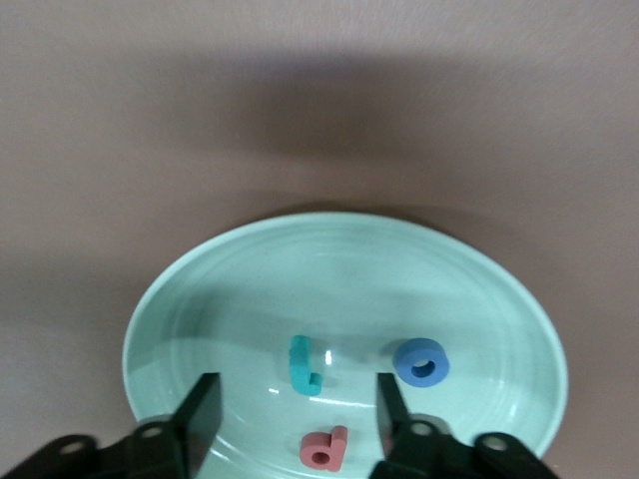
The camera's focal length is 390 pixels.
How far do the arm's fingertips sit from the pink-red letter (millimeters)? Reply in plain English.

About 69 mm.

